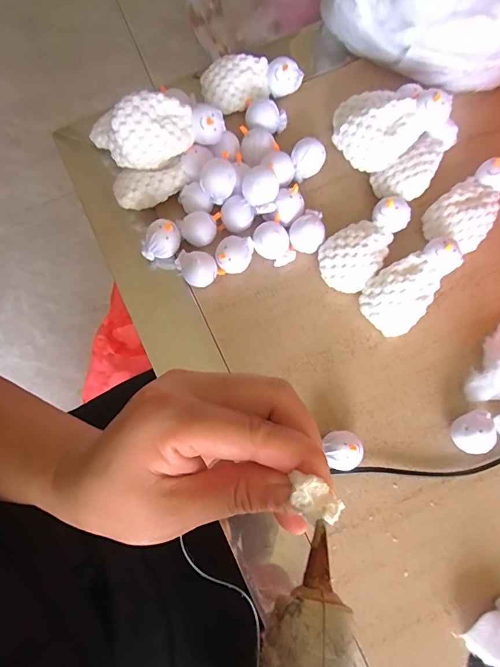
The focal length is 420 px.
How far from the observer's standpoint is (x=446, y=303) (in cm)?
31.6

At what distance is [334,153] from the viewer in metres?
0.349

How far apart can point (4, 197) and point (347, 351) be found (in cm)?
116.4

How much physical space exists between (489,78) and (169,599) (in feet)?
1.569

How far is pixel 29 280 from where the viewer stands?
1.045m

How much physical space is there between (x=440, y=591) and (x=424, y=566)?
0.018 meters

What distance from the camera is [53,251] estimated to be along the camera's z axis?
1080 millimetres

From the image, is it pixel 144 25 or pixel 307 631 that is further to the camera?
pixel 144 25

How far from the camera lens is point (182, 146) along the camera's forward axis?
29.8 centimetres

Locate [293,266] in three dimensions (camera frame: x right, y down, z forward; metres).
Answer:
(0.032, -0.049, 0.320)

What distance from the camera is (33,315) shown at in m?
1.012

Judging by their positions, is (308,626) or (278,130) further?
(278,130)

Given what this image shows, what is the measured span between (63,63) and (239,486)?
1.546 metres

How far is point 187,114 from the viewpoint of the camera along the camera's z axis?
296 millimetres

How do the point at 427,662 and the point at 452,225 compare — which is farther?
the point at 452,225

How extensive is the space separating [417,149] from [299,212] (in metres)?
0.095

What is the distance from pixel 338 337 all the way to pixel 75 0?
1.618 meters

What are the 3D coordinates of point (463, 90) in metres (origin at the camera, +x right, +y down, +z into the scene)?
(0.169, -0.191, 0.358)

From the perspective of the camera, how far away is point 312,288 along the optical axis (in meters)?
0.317

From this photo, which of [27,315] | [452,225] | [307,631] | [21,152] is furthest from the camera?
[21,152]

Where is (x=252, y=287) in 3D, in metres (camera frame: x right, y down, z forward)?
(0.001, -0.033, 0.316)

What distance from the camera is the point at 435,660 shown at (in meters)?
0.252

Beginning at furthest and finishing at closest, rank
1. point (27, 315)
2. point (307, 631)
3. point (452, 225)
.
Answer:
point (27, 315) → point (452, 225) → point (307, 631)
